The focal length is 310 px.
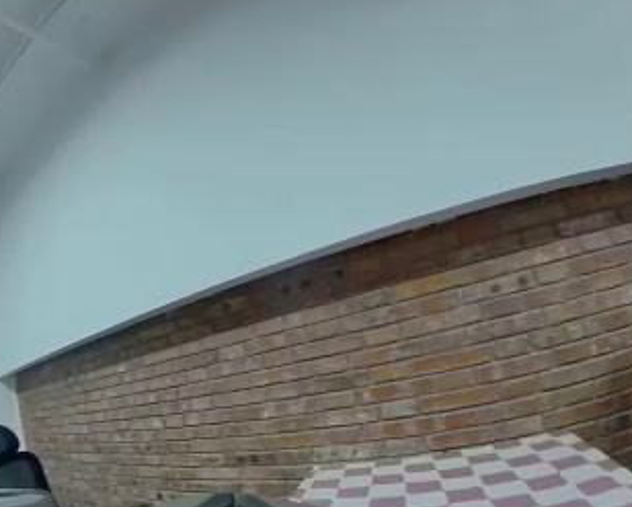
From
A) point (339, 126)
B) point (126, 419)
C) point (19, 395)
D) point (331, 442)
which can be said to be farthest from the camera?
point (19, 395)

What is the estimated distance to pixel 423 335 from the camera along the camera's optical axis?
0.929 m

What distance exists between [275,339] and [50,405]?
1636mm

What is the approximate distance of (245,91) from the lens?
1176 mm

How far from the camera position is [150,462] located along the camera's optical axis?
1033mm

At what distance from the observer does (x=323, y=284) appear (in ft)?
3.460

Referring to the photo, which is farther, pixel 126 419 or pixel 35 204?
pixel 35 204

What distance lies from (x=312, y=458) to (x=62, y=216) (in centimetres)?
175.4

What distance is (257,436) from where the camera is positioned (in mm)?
962

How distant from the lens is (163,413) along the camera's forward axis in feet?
3.547

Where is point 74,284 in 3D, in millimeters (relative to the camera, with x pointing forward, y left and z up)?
(1240, 1172, -93)

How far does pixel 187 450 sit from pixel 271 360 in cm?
55.1

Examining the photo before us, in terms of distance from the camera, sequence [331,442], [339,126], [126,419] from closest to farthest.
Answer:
[331,442] < [339,126] < [126,419]

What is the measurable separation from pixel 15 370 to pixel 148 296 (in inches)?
55.88

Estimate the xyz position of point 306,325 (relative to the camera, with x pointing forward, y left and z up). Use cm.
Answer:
(103.0, 2.6, -23.7)

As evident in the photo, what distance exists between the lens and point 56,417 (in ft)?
4.168

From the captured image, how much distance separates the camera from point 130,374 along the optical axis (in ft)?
3.867

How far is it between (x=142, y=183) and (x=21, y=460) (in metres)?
1.322

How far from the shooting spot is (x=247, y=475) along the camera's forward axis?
0.926 meters

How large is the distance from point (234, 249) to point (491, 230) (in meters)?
0.805

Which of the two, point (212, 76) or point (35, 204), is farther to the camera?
point (35, 204)

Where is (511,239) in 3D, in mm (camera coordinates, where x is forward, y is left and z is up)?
(938, -595, 66)

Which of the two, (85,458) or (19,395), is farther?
(19,395)
